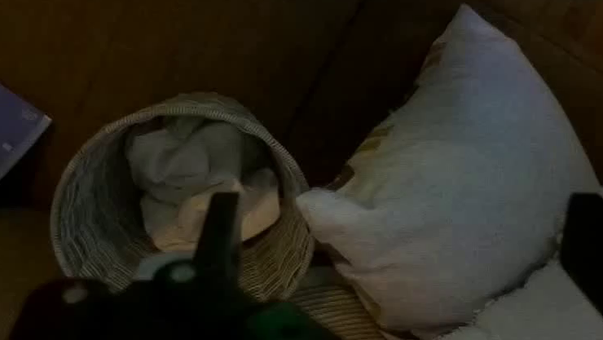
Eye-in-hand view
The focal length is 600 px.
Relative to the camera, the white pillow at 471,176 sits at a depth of 655 millimeters.
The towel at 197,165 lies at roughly 777 millimeters from the camera.
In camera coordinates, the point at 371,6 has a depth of 852 millimeters.
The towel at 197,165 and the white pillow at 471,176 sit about 343 millimeters from each other.
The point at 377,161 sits 680 millimeters from the camera.
